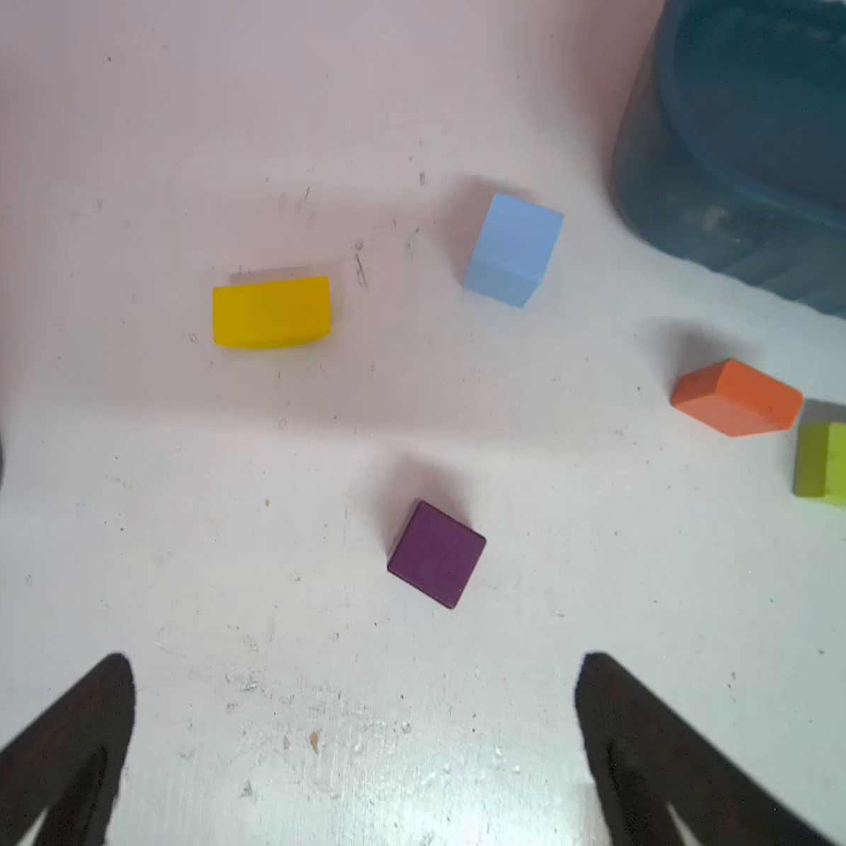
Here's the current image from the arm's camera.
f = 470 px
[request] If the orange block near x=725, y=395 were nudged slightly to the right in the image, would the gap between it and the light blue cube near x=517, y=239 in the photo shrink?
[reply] No.
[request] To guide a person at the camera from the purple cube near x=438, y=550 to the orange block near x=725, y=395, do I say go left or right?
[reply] Right.
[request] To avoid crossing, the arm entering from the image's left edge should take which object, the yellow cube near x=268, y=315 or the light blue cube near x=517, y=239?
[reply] The yellow cube.
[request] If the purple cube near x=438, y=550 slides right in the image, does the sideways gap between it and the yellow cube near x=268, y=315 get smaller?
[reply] No.
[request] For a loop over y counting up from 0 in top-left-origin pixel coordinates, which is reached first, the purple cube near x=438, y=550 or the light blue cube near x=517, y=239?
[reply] The light blue cube.
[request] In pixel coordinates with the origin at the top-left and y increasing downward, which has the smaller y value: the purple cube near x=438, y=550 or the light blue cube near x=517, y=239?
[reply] The light blue cube.
